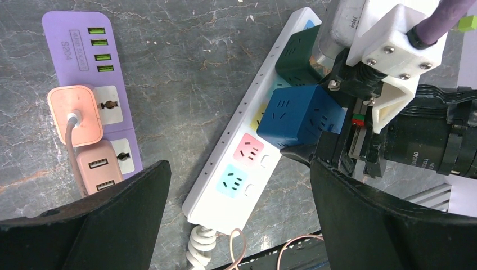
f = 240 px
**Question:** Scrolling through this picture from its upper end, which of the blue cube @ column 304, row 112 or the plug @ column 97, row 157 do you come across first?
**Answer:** the blue cube

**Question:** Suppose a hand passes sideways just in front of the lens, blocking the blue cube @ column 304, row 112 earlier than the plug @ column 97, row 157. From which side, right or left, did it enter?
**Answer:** right

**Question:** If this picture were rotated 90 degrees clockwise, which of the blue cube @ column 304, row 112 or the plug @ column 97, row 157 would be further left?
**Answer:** the plug

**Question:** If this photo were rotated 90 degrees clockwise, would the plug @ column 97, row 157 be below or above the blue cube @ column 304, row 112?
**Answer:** above

